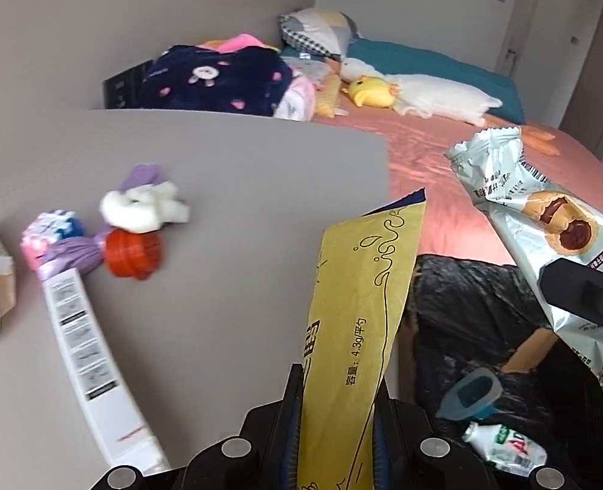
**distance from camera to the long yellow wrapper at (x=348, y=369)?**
That's 97 mm.

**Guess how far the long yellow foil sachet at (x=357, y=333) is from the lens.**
It's 103 mm away.

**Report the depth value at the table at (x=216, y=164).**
391 mm, roughly.

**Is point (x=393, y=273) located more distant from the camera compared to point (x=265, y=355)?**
no

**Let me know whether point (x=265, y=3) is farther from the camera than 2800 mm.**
no

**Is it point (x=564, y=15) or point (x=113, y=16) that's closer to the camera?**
Looks like point (x=113, y=16).

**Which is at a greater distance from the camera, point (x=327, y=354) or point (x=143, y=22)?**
Probably point (x=143, y=22).

